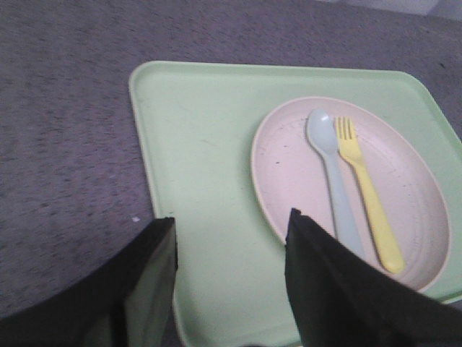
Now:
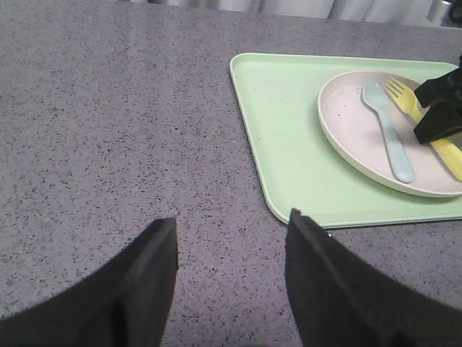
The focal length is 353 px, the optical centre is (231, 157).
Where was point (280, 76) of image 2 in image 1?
[204, 96]
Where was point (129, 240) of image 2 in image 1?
out of view
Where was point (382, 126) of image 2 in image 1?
[328, 177]
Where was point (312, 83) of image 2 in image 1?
[245, 107]
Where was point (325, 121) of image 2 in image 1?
[260, 175]
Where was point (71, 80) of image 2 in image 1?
out of view
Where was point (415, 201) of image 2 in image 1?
hidden
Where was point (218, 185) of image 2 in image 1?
hidden
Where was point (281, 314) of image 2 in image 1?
out of view
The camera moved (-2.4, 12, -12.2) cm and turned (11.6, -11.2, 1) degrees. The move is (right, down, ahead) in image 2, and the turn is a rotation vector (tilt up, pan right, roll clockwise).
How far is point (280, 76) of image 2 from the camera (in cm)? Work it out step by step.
Same point in image 1: (204, 96)
Lens distortion: small
With the camera's turn undone = (204, 96) rotated by (-11.6, 11.2, -1) degrees = (273, 168)
Shift in y = 168 − 76 = 92 px
Pixels from centre = 168 − 157 = 11 px
Depth = (focal length × move down − pixels from centre × move ahead) ÷ shift = (353 × 12 − 11 × (-12.2)) ÷ 92 = (4236 − (-134.2)) ÷ 92 = 4370.2 ÷ 92 = 47.5 cm
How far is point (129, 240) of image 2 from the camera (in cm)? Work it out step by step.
Same point in image 1: out of view, so can't triangulate
Estimated depth ≈ 28.7 cm
